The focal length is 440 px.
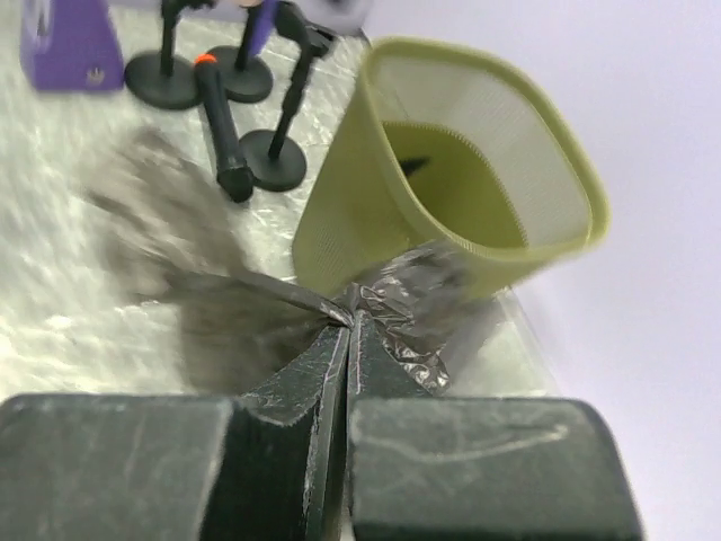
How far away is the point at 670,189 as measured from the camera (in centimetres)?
51.7

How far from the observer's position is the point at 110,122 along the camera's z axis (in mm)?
594

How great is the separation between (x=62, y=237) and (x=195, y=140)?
0.743 ft

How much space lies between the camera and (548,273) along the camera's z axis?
0.688 m

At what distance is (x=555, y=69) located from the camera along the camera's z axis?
60.8cm

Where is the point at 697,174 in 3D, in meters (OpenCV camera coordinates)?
(0.369, -0.105, 0.491)

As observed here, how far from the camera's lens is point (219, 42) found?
2.475 feet

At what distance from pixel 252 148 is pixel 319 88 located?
0.758ft

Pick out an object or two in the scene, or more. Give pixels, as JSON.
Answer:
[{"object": "bag", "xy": [225, 304]}]

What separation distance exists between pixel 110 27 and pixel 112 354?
41.1cm

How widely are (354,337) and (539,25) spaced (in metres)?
0.661

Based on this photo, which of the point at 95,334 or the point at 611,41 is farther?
the point at 611,41

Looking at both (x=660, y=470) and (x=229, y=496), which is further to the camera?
(x=660, y=470)

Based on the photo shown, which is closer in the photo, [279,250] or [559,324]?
[279,250]

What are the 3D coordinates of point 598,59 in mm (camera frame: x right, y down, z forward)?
(292, -265, 557)

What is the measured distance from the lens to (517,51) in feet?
2.144

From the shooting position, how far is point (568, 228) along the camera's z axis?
1.514ft

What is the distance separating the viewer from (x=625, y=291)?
0.587 meters
